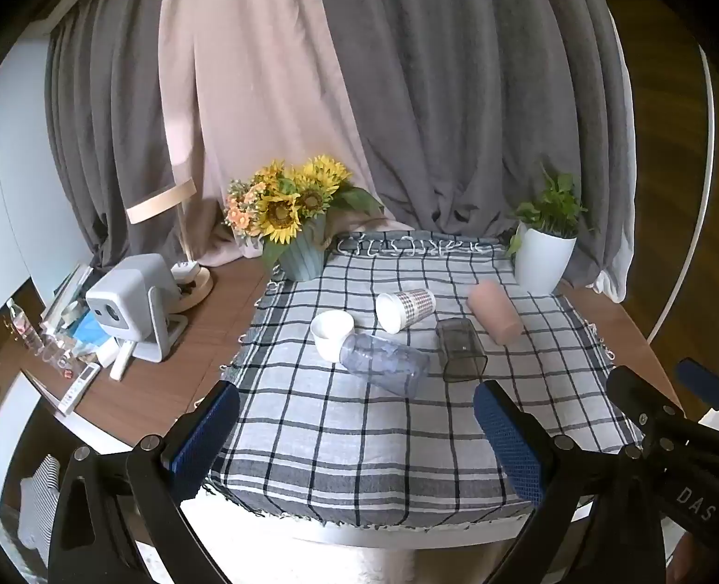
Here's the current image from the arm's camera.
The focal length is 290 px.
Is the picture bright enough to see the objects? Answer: Yes, the scene is lit well enough to see the objects on the table clearly.
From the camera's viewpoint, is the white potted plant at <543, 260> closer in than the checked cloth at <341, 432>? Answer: No.
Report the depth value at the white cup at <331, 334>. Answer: 457 mm.
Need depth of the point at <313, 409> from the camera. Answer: 382 mm.
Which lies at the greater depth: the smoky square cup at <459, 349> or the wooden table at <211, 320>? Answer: The wooden table.
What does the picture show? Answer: A gripper's view of several cups on a checked cloth over a table, with flowers, a potted plant, a lamp and a white device around them and curtains behind.
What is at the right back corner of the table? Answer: It is a leafy green plant in a white pot.
